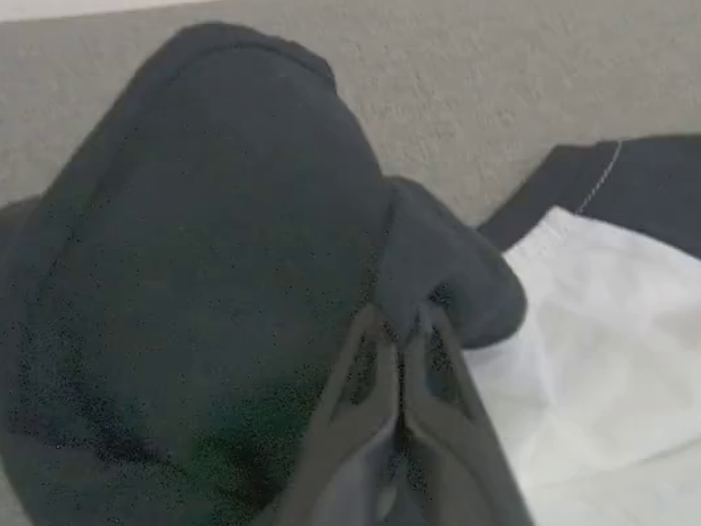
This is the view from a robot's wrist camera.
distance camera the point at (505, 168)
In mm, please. I'd say 238 mm.
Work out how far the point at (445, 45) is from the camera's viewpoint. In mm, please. That's 272 mm.
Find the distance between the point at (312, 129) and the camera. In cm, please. Its depth is about 14.1 cm.
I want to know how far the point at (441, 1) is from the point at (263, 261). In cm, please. Best guess: 19.9 cm.
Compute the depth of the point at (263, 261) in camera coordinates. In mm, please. Close to 138 mm.
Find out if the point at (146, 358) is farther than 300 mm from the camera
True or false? false
